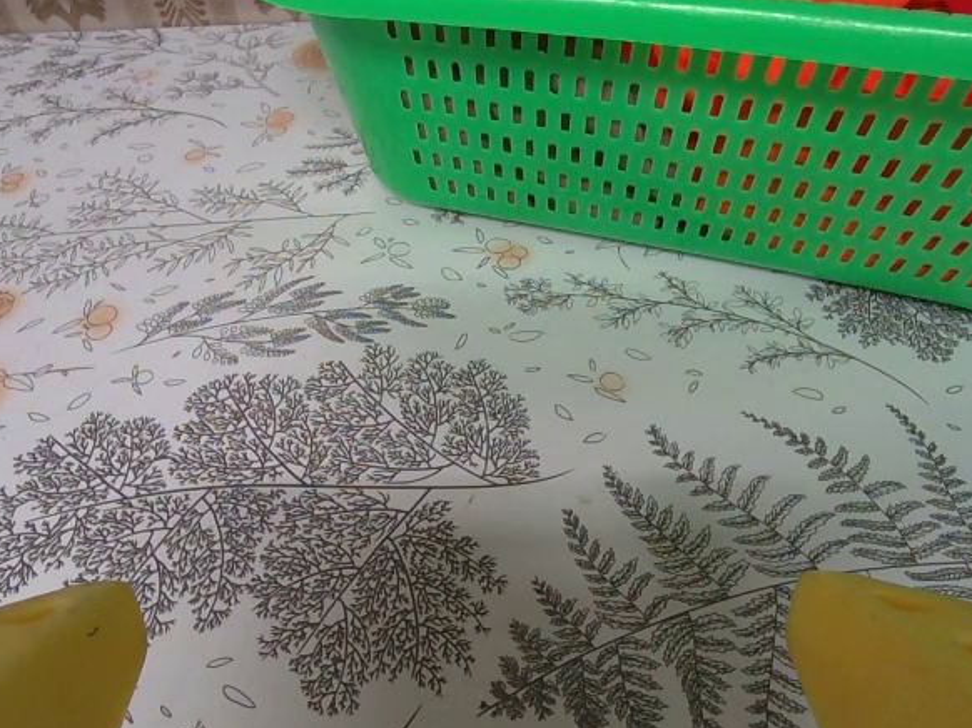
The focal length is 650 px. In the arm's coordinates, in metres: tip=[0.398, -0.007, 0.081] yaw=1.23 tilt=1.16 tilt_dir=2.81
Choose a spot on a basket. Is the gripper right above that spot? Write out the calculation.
Basket: at (672, 129)
Spot straight below the gripper: (477, 720)
Offset right in the picture ≈ 0.061 m
Offset up in the picture ≈ 0.136 m
Picture right, in the arm's axes = (cos(yaw), sin(yaw)) = (cos(1.23), sin(1.23)) = (0.334, 0.942)
Picture up, in the arm's axes = (-sin(yaw), cos(yaw)) = (-0.942, 0.334)
Move = offset right × picture right + offset up × picture up = 0.061 × (0.334, 0.942) + 0.136 × (-0.942, 0.334) = (-0.108, 0.103) m
Goal = tip + move = (0.398, -0.007) + (-0.108, 0.103) = (0.290, 0.096) m
Distance to move = √((-0.108)² + 0.103²) = 0.149 m
Lined up (within 0.02 m)? 0.149 ≥ 0.02, so no
